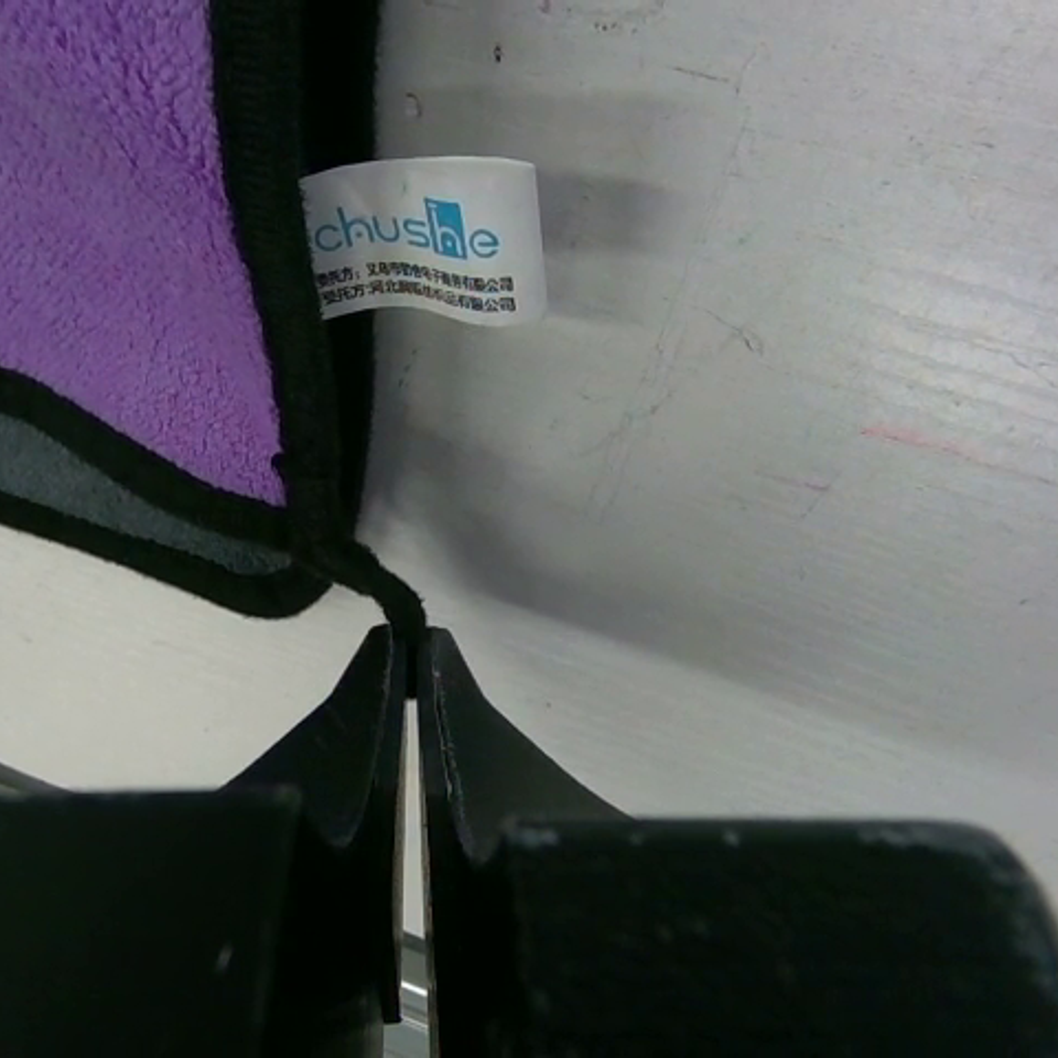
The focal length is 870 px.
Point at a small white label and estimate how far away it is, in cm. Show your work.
Location: (411, 232)
Edges: (312, 248), (541, 238)
Span in the image = sqrt((541 - 312)^2 + (248 - 238)^2) = 229 px
Actual span ≈ 3.3 cm
Distance = focal length * actual span / span in the image = 870 * 3.3 / 229 = 12.5 cm
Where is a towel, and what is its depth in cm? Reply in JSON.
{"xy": [9, 285], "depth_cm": 15.1}
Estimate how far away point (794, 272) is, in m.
0.12
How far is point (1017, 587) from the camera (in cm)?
13.2
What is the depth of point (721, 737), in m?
0.17
